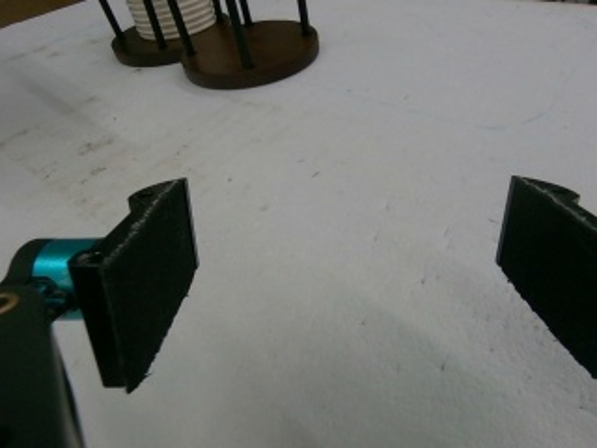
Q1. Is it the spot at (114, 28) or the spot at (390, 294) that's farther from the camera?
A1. The spot at (114, 28).

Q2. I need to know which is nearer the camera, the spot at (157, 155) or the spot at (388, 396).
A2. The spot at (388, 396).

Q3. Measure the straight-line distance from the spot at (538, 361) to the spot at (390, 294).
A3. 0.051 meters.

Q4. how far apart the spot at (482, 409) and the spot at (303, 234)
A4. 0.094 meters.

